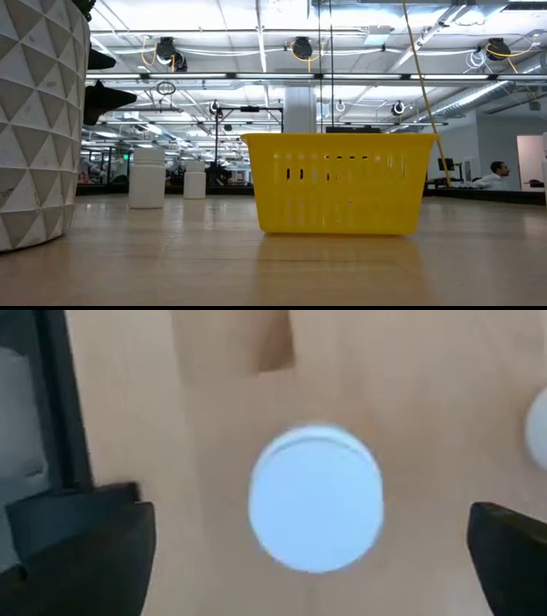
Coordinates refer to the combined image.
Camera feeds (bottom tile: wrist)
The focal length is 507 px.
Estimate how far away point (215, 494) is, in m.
0.205
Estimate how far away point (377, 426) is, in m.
0.195
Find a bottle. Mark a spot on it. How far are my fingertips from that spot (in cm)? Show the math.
Where the fingertips would meet: pixel (310, 522), depth ≈ 10.9 cm
Bottle: pixel (316, 499), depth ≈ 13.0 cm
Forward = object depth - fingertip depth = 13.0 - 10.9 = 2.1 cm
Right of the fingertips ≈ 0.4 cm
Down from the fingertips ≈ -0.2 cm
Straight-line distance = sqrt(forward^2 + right^2 + down^2) = sqrt(2.1^2 + 0.4^2 + (-0.2)^2) = 2.1 cm
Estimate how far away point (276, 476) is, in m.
0.131
